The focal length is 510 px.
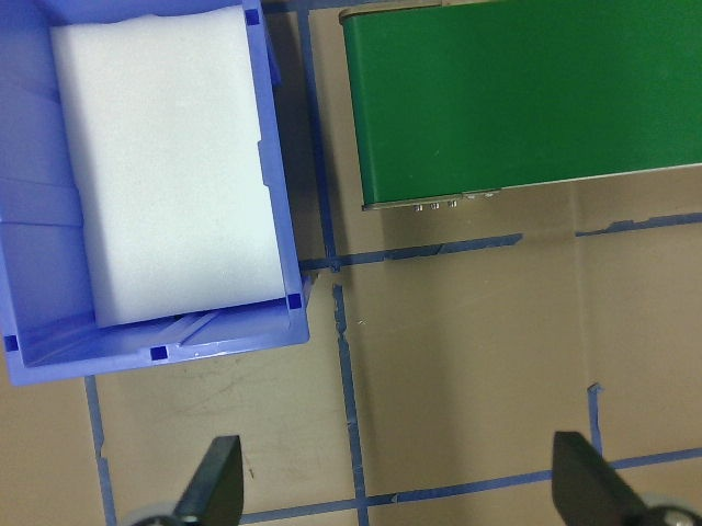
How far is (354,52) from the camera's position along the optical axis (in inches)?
15.79

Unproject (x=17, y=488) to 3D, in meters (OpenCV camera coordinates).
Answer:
(-0.320, 0.213, 0.477)

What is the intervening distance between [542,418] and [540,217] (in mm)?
194

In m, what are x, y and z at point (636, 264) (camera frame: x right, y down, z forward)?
(0.269, 0.001, 0.485)

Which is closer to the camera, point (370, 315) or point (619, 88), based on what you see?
point (619, 88)

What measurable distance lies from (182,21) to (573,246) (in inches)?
15.87

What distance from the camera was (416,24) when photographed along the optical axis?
0.399m

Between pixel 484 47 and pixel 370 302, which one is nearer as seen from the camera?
pixel 484 47

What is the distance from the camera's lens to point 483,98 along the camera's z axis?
0.405 meters

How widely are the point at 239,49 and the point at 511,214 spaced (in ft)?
0.931

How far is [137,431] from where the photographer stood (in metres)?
0.478

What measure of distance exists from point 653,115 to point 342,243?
0.917 ft

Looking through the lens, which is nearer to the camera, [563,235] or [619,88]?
[619,88]

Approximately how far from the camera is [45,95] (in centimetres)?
41.0

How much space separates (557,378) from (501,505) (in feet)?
0.448

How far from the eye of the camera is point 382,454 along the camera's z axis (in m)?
0.489

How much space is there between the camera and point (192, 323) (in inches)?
16.31

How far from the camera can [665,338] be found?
49.1 centimetres

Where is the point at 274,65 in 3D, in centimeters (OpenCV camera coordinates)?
(-6.8, -16.8, 42.8)

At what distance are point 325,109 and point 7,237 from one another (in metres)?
0.271

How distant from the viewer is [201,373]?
0.477 metres
